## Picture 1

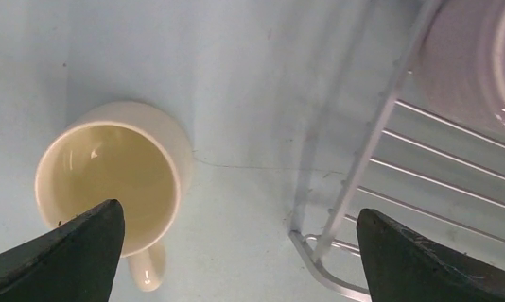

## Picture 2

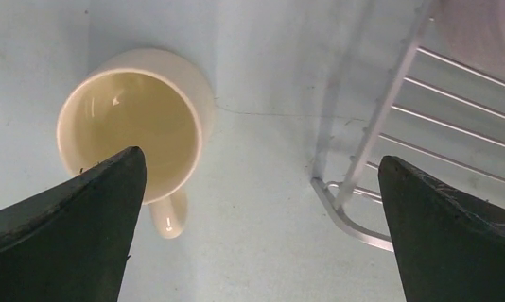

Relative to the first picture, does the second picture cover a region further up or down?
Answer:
Down.
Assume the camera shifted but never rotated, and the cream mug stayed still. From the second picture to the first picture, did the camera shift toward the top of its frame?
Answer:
Yes.
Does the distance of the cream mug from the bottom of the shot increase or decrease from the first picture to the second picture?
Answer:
Increase.
